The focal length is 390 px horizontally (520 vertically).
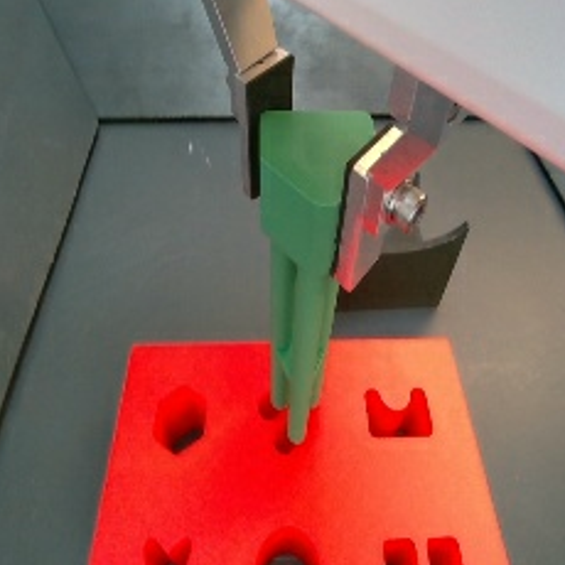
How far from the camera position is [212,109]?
1.595 feet

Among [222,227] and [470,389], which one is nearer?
[470,389]

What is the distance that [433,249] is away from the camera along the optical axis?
12.24 inches

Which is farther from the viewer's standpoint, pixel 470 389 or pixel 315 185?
pixel 470 389

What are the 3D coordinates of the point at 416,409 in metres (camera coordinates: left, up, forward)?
(-0.093, -0.066, 0.265)

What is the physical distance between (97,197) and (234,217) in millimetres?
153

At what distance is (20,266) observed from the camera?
332 mm

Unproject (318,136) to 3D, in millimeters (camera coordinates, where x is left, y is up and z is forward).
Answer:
(-13, 39, 138)

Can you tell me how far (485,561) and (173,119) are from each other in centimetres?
46.7

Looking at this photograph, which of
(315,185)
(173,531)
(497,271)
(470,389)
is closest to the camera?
(315,185)

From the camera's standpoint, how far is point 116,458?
0.231 m

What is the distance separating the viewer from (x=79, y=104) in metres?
0.446

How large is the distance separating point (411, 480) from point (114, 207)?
13.78 inches

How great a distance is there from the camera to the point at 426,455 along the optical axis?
0.775ft

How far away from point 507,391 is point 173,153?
392 millimetres

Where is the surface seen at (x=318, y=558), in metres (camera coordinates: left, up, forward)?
(-0.020, -0.114, 0.208)

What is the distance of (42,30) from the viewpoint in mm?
404

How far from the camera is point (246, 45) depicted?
0.127 metres

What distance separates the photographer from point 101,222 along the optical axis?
0.400 metres

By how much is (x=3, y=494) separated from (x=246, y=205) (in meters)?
0.280

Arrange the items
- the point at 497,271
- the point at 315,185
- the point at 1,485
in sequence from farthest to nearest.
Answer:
the point at 497,271 → the point at 1,485 → the point at 315,185

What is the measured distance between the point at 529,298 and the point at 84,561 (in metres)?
0.402

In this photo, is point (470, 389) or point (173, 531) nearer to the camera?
point (173, 531)
